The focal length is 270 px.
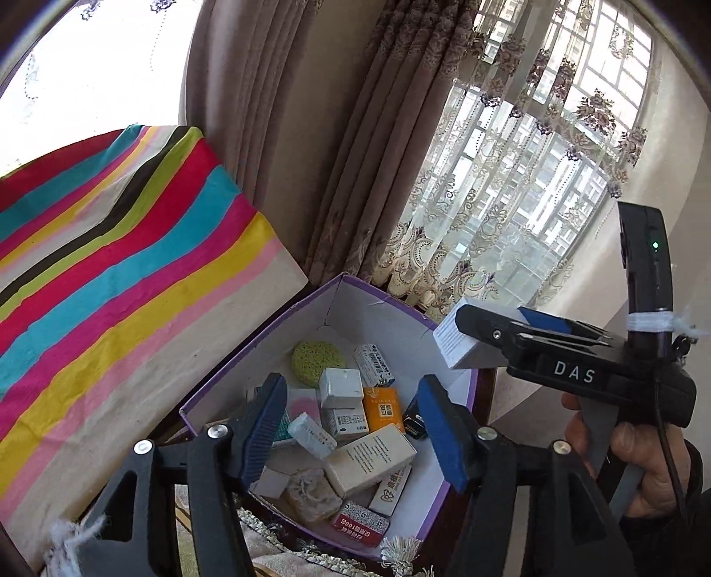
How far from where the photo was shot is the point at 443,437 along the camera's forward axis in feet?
0.267

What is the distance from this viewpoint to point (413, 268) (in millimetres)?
1129

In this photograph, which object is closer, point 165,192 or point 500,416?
point 165,192

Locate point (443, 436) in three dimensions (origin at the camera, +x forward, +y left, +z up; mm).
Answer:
(82, -31, -44)

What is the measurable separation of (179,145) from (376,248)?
2.616ft

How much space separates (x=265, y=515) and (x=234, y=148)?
1.831 ft

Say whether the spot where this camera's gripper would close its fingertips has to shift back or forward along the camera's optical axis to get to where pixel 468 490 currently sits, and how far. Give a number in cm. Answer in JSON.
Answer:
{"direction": "back", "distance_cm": 7.3}

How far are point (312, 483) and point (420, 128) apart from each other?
0.922 m

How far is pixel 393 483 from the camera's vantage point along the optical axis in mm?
294

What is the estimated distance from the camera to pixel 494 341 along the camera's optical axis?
14.2 cm

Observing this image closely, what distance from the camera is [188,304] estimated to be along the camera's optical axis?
11.13 inches

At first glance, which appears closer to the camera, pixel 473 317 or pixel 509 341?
pixel 509 341

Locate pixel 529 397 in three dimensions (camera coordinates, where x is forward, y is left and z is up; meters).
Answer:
(0.791, -0.638, -0.324)

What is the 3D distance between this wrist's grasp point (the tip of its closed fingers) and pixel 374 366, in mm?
286

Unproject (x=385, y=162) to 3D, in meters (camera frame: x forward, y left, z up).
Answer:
(0.793, -0.114, 0.465)

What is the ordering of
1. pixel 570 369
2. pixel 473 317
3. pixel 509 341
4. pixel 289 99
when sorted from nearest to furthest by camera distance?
pixel 570 369 < pixel 509 341 < pixel 473 317 < pixel 289 99

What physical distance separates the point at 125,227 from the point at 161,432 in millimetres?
355

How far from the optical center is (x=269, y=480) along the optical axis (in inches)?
8.88

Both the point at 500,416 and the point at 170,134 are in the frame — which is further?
the point at 500,416

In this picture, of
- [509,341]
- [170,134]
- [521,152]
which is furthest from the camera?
[521,152]

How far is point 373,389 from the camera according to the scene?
0.377 meters

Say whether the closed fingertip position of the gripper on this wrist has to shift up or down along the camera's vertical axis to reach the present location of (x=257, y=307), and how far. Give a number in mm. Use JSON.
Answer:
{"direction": "up", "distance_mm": 33}

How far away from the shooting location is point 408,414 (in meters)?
0.365

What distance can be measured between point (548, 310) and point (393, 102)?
0.942m

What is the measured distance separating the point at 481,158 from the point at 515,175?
0.133 m

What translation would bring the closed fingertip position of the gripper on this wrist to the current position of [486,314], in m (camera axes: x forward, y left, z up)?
(0.022, -0.083, 0.030)

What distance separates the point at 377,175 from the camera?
834 mm
